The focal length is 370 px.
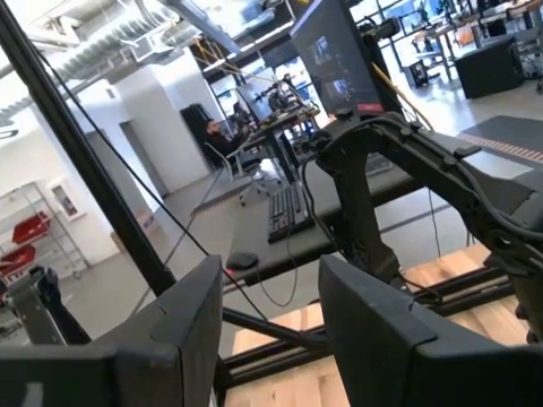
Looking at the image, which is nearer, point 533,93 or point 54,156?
point 533,93

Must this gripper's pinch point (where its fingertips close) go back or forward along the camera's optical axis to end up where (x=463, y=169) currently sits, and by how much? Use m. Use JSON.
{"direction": "forward", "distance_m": 0.329}

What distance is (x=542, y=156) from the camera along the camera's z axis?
285.6 cm

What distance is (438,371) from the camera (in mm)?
56

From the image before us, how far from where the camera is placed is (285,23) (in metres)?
5.447

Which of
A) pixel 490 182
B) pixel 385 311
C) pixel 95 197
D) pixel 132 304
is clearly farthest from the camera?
pixel 132 304

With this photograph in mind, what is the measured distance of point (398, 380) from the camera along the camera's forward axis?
6.7 cm

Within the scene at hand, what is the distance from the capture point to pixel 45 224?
498.6 centimetres

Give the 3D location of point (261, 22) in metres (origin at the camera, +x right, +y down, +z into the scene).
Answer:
(-0.154, -2.673, 5.401)

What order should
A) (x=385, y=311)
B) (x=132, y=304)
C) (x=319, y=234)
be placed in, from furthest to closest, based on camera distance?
(x=132, y=304), (x=319, y=234), (x=385, y=311)

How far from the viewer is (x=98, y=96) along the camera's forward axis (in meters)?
5.347

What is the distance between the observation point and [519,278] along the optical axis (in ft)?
1.372

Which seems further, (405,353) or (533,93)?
(533,93)

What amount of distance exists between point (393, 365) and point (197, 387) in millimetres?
36

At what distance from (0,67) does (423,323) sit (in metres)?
5.310

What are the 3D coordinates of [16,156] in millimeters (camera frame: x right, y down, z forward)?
(-3543, -653, 4769)

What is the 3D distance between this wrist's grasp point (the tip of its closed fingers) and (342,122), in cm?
46.8

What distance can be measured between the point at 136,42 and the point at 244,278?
4.698m

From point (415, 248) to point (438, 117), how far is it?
2.841 metres

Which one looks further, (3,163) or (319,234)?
(3,163)

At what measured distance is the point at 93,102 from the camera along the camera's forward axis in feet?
17.366

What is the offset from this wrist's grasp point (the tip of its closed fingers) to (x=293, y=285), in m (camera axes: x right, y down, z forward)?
(0.056, 0.204, 0.896)

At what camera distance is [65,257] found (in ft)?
16.819

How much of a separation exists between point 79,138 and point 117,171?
5184 mm

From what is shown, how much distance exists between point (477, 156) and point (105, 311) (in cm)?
385.6

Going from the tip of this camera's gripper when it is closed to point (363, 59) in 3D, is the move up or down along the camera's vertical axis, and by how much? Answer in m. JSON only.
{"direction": "up", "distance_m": 0.359}

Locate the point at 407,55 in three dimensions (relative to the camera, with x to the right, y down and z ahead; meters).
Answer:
(1.987, -2.172, 5.571)
